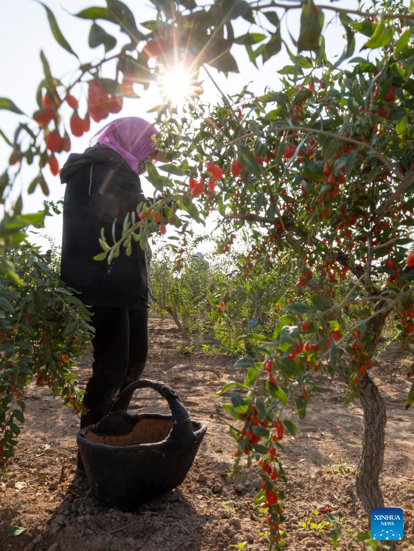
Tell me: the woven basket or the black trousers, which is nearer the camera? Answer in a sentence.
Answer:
The woven basket is closer to the camera.
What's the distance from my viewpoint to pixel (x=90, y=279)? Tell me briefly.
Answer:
Estimated at 2.95 m.
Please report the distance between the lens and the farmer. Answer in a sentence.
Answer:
I'd say 2.95 m.
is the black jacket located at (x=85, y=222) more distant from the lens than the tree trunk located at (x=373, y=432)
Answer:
Yep.
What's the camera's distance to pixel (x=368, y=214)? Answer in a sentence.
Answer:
I'd estimate 2.31 m.
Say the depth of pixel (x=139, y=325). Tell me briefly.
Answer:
3.22 m.
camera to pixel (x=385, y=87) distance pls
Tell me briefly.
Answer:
Somewhere near 1.85 m.
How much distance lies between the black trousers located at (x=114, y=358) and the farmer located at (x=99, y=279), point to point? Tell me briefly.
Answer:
Just about 0.37 m.
